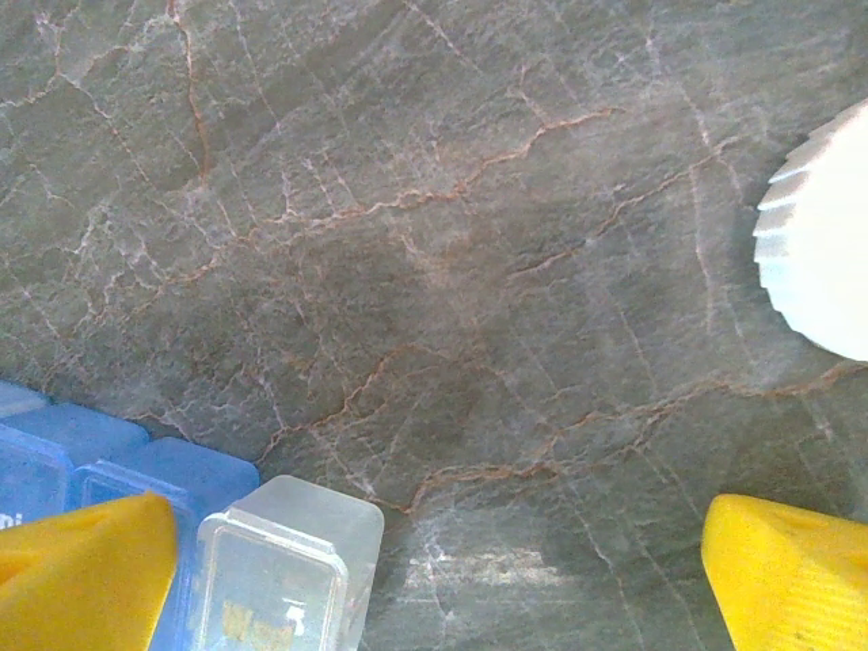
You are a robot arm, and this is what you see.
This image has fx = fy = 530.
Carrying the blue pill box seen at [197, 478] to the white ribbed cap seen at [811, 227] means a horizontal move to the right in the frame.
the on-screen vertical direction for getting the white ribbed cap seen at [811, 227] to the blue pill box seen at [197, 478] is down
